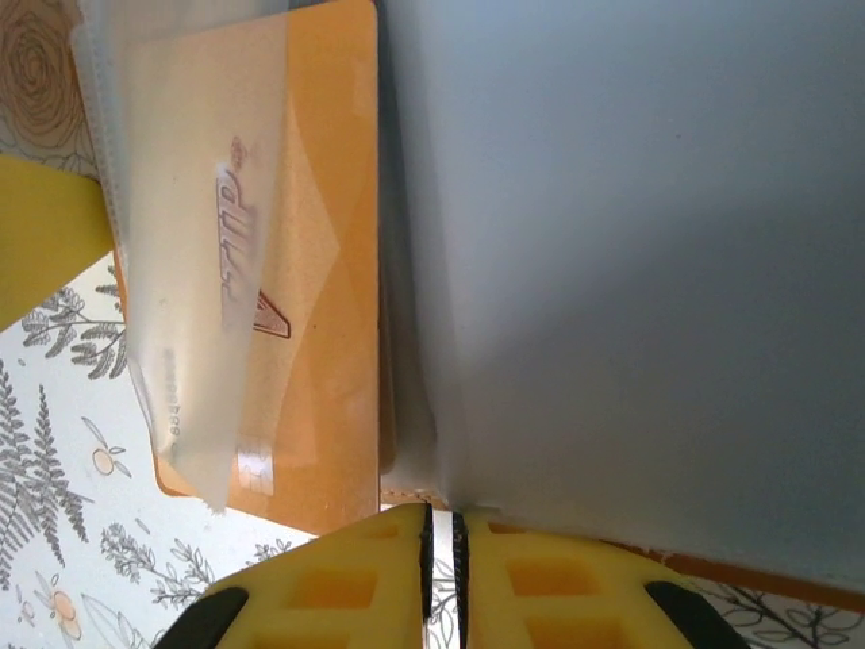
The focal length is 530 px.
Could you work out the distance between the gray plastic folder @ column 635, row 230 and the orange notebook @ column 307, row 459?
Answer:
Roughly 66 millimeters in a straight line.
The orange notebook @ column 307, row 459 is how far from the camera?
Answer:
Somewhere near 92 millimeters.
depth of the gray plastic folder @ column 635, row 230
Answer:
78 millimeters.
